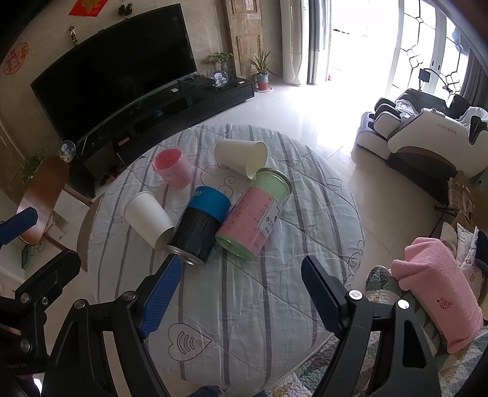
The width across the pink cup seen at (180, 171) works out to 57 millimeters.
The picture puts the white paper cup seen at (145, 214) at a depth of 272 millimeters.
